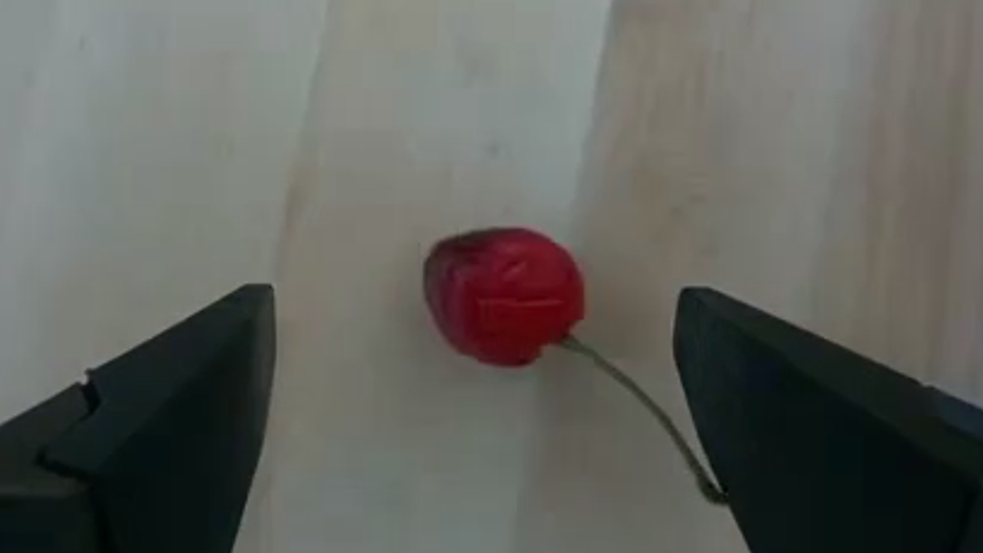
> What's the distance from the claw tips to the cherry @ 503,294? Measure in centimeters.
Close to 0.6 cm.
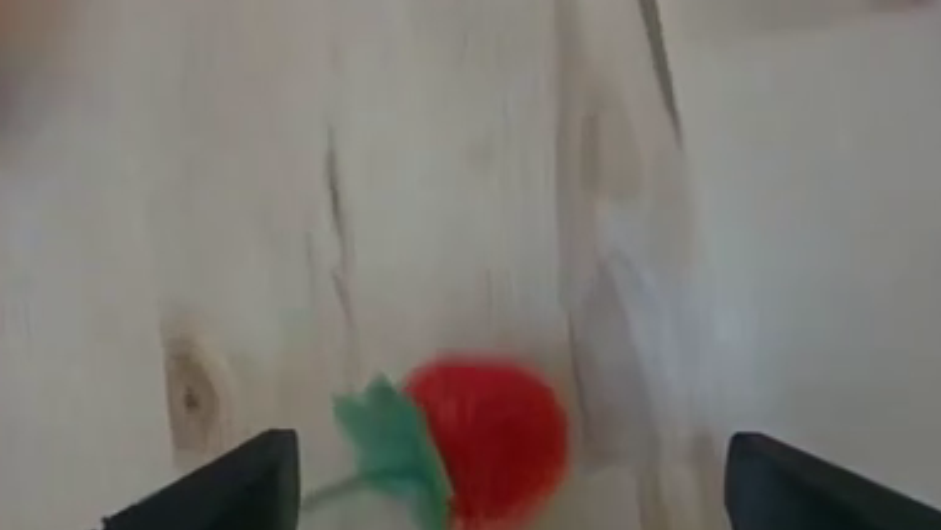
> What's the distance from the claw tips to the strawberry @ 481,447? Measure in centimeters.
Close to 0.6 cm.
